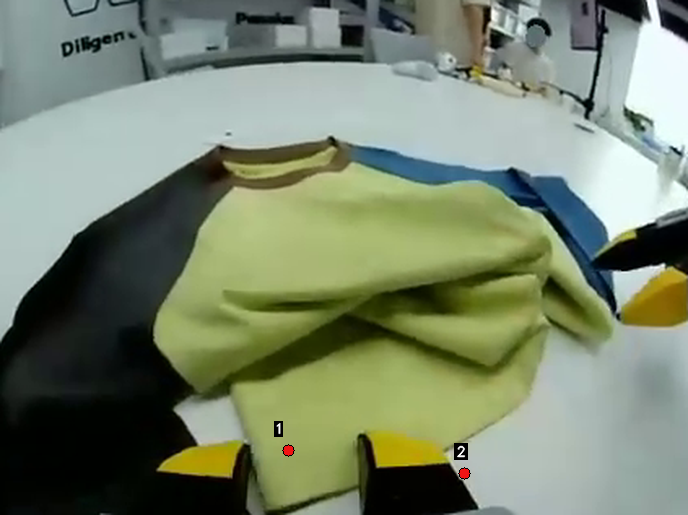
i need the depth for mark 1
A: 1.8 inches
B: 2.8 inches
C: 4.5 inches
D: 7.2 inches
C
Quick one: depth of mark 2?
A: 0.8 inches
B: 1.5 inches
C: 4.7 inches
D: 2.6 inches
C
